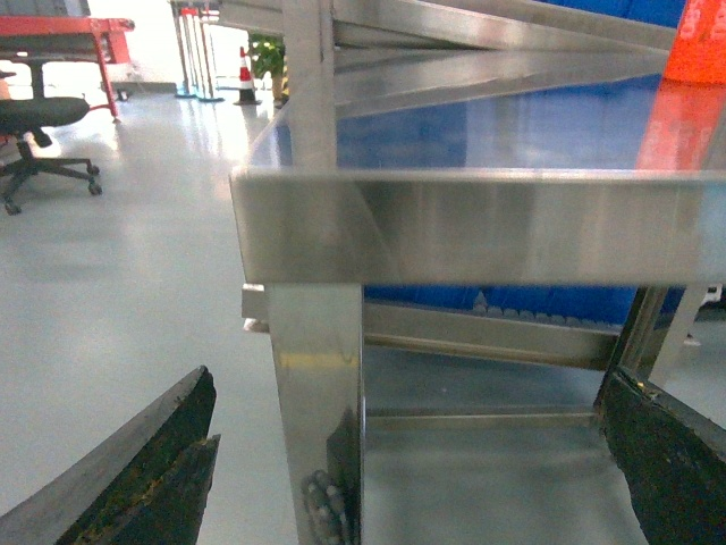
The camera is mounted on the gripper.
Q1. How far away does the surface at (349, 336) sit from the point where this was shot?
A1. 0.200 meters.

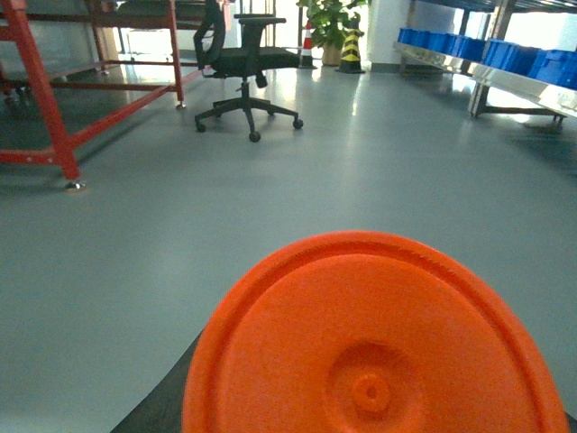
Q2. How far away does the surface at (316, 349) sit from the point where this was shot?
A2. 0.084 meters.

